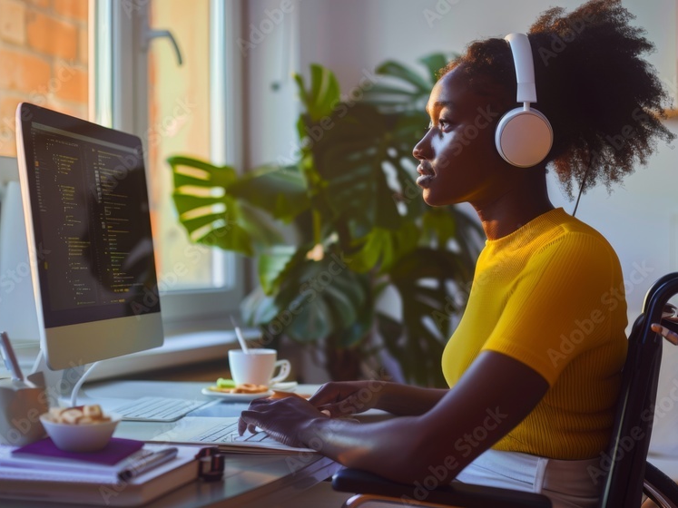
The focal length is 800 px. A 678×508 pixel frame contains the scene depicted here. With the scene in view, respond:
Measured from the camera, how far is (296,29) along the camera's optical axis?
2.71m

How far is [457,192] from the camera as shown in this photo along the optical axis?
46.1 inches

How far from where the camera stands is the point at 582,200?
2.46 metres

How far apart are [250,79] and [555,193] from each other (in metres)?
1.13

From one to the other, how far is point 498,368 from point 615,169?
1.67ft

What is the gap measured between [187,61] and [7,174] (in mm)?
984

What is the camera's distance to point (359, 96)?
2.51 meters

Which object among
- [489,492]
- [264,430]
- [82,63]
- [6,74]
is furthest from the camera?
[82,63]

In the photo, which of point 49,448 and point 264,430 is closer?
point 49,448

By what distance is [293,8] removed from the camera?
2725 mm

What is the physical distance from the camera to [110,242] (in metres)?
1.29

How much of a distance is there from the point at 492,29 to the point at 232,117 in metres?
0.91

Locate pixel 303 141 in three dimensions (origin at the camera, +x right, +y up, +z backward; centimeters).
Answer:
(-11, 36, -252)

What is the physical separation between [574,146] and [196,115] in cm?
166

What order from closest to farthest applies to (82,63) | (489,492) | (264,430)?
1. (489,492)
2. (264,430)
3. (82,63)

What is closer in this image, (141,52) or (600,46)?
(600,46)

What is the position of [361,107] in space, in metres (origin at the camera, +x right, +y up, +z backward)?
(0.07, 0.43, -2.32)

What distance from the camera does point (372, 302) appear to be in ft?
7.68

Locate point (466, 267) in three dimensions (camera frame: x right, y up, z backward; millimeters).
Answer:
(384, -39, -2371)

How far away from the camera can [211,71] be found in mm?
2701

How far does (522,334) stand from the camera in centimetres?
91

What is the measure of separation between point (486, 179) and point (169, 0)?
1.64 metres

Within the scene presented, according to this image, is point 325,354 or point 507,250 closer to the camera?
point 507,250
